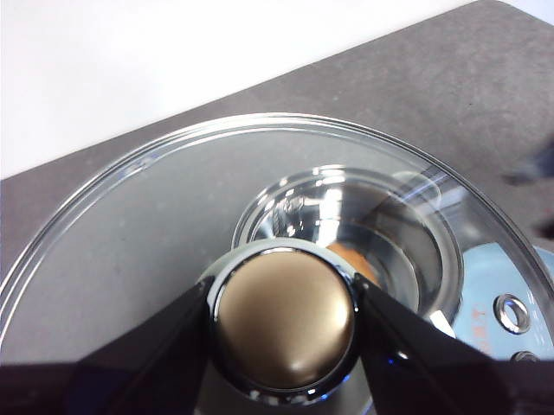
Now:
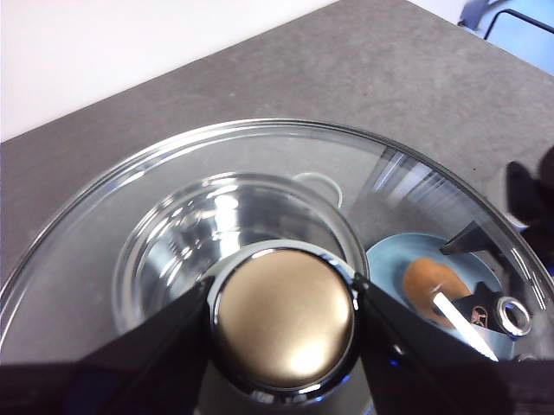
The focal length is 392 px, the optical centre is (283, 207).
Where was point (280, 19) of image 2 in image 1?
[388, 28]
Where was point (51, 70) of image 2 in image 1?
[184, 70]
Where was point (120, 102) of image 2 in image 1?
[235, 101]
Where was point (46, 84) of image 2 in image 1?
[178, 82]
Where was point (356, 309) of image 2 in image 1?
moved
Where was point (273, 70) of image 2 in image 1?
[377, 77]
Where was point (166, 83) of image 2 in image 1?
[276, 86]
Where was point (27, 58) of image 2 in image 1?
[167, 58]
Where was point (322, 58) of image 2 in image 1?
[427, 67]
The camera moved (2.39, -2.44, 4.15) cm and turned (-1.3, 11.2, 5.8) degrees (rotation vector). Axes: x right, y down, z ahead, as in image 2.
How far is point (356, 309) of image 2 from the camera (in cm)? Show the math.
Match in image 1: it moved, so can't triangulate
Depth by eye ≈ 11.3 cm
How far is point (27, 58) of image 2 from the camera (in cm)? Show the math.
Match in image 1: (167, 58)
Lens distortion: small
Without the rotation = (167, 58) rotated by (1.3, -11.2, -5.8) degrees = (59, 52)
Parallax in x = 59 − 27 = 32 px
Pixels from centre = 59 − 283 = -224 px
Depth = (focal length × move right − pixels from centre × move ahead) / parallax = (392 × 2.39 − (-224) × 4.15) / 32 = (936.88 − (-929.6)) / 32 = 1866.48 / 32 = 58.3 cm
